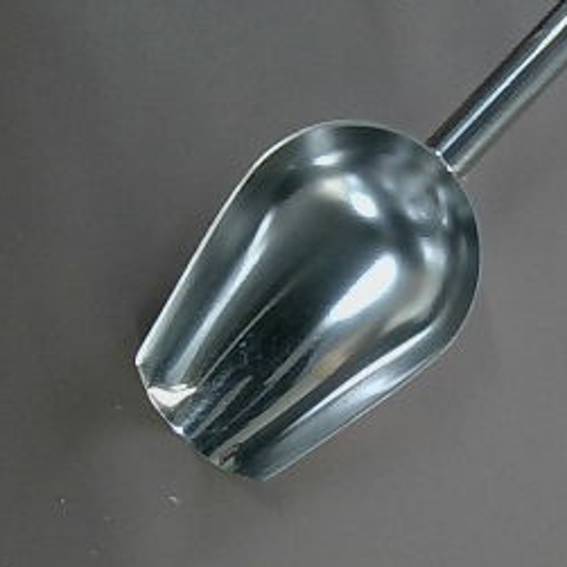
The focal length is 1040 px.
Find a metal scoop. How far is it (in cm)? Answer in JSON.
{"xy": [330, 281], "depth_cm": 39.4}
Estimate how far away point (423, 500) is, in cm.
42.6
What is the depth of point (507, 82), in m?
0.374
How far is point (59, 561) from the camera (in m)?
0.419
